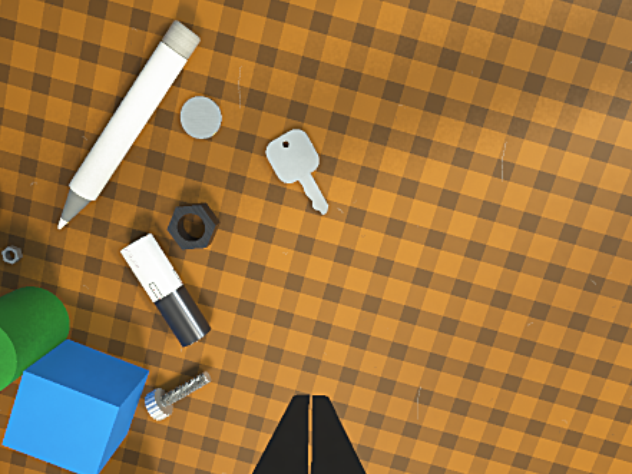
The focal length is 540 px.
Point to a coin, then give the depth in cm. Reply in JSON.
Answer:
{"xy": [201, 118], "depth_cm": 31.9}

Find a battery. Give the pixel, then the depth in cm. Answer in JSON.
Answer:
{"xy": [166, 289], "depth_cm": 32.0}

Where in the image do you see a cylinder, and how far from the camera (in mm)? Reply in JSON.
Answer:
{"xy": [0, 340], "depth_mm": 288}

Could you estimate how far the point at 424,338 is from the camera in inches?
13.35

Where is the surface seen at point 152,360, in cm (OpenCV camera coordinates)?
(-10.7, 8.1, 35.0)

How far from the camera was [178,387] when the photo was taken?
1.123 ft

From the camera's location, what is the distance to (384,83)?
0.313 metres

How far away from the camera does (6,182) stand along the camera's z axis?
333mm

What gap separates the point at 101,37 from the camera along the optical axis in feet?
1.035

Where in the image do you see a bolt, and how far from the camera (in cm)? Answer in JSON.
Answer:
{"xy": [165, 400], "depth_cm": 34.1}

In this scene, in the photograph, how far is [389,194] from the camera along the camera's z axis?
32.4 centimetres

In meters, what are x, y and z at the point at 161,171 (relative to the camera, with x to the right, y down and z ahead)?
(-0.094, -0.040, 0.328)

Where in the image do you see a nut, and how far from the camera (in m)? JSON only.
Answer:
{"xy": [184, 235], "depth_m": 0.326}

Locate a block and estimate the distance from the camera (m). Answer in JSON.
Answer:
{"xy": [75, 407], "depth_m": 0.304}

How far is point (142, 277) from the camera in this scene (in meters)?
0.319

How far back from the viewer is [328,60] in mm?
312
